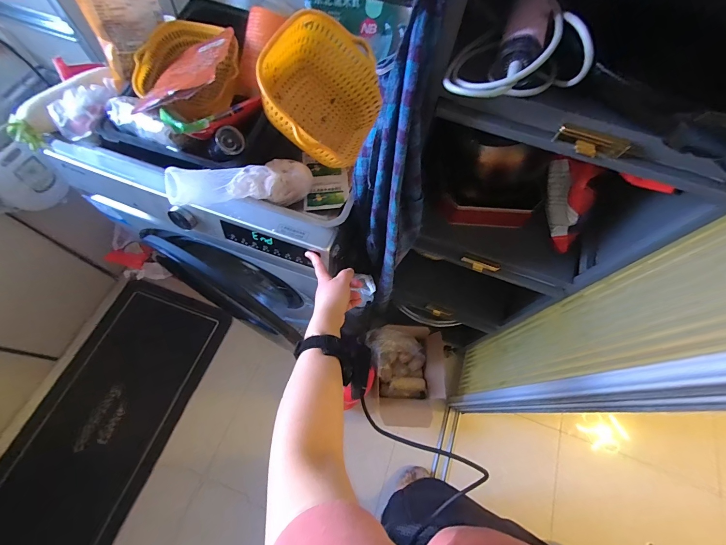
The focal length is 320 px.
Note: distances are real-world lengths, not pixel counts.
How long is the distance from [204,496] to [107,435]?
0.45 meters

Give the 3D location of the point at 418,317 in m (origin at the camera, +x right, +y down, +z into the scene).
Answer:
(0.182, 0.148, 1.042)

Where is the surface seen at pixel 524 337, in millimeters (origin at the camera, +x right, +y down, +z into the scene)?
(441, 178, 864)

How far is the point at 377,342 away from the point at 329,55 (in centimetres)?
100.9

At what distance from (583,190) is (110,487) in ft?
6.30

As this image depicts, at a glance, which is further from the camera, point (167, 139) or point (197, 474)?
point (197, 474)

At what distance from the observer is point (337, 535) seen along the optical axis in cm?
20.0

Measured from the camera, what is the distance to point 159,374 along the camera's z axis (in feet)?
5.66

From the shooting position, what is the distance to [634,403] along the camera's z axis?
487 millimetres

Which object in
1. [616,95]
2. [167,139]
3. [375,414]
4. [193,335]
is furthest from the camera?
[193,335]

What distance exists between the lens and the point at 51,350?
124.0cm

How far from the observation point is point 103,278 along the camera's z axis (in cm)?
143.3

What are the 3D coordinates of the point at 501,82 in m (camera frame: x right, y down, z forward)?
(0.144, -0.197, 0.328)

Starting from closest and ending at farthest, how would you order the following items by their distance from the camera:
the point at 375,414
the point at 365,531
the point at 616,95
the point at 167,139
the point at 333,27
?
the point at 365,531
the point at 616,95
the point at 167,139
the point at 333,27
the point at 375,414

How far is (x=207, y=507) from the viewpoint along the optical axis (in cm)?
129.1

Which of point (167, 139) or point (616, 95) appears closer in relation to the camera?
point (616, 95)

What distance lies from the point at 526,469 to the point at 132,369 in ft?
6.18

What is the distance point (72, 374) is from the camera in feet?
4.45

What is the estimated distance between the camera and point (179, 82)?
47.2 cm

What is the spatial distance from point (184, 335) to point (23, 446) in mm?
743

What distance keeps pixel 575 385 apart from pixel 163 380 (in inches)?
76.00

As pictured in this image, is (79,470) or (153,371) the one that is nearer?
(79,470)

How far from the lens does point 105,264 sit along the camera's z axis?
46.62 inches
